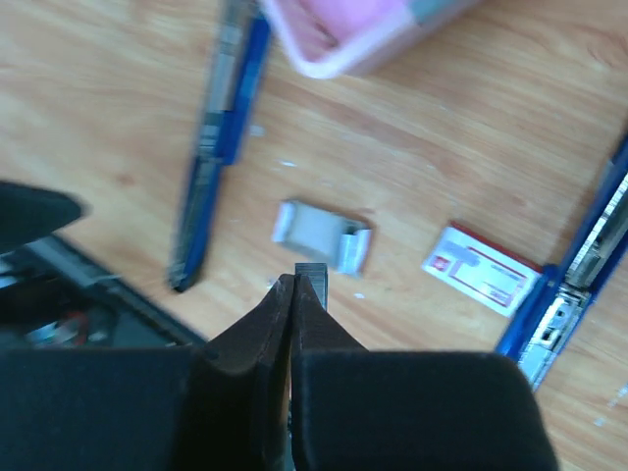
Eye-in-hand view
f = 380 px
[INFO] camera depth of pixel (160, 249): 0.406 meters
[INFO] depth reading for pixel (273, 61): 0.305 meters
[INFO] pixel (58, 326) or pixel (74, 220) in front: pixel (74, 220)
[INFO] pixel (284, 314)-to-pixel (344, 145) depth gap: 0.197 meters
